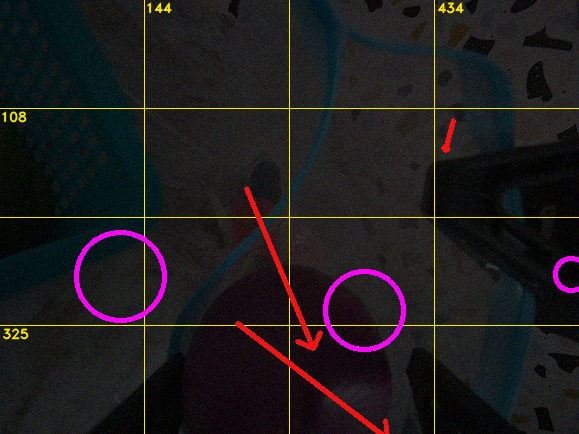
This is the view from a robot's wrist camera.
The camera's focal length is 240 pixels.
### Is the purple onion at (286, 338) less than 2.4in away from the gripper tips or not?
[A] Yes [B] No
[A]

